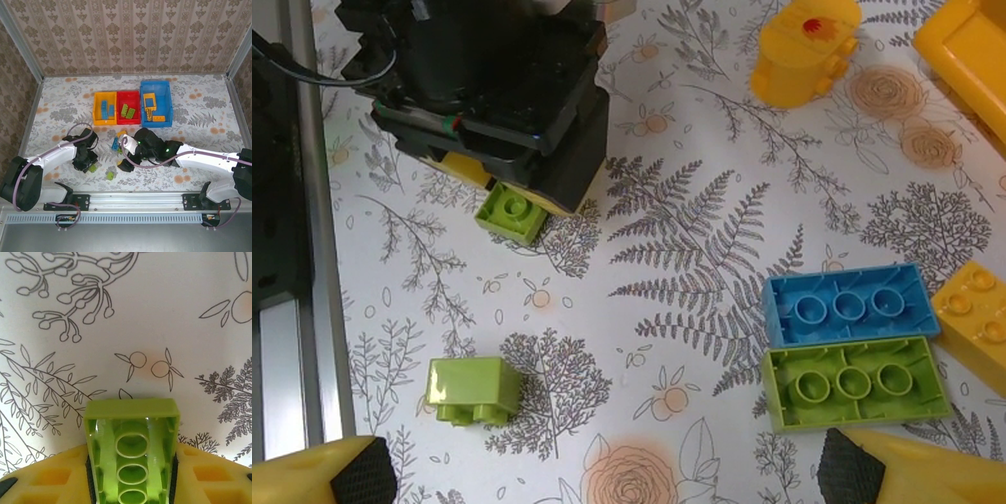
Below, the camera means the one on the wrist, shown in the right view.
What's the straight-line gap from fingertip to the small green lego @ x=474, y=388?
12.4 cm

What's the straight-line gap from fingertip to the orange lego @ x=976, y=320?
19.0 cm

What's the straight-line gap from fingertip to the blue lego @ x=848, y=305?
16.1 cm

